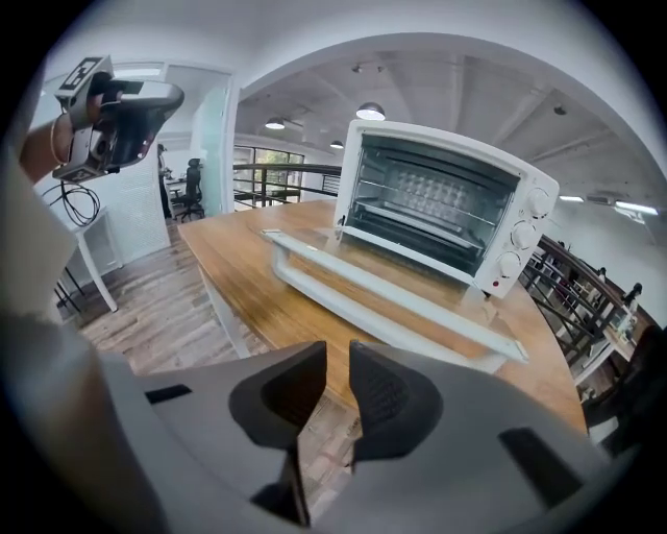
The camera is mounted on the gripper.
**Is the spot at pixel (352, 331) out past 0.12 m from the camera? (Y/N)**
Y

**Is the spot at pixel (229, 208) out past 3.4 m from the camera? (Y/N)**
N

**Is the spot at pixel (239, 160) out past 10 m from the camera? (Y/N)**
N

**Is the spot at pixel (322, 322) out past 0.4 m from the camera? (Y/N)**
N

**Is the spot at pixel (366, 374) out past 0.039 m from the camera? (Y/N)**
Y

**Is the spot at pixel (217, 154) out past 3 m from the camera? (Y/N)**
N

